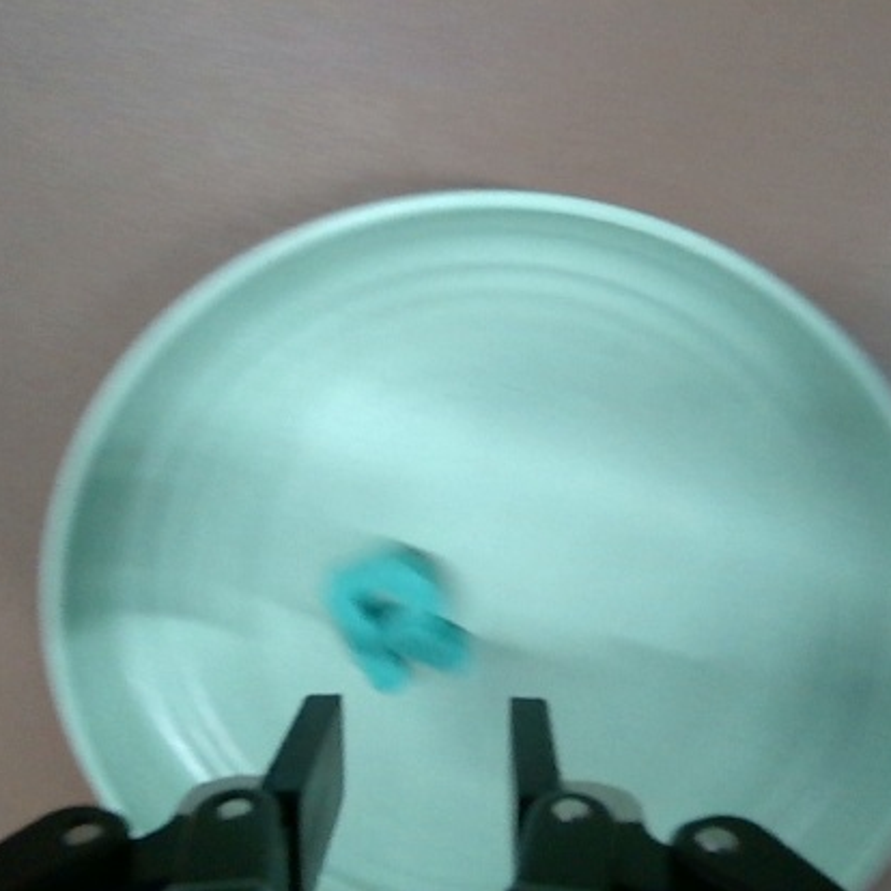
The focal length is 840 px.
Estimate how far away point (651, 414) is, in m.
0.187
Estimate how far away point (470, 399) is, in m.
0.190
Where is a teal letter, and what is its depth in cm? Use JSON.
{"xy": [394, 618], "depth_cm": 19.8}
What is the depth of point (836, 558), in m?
0.187
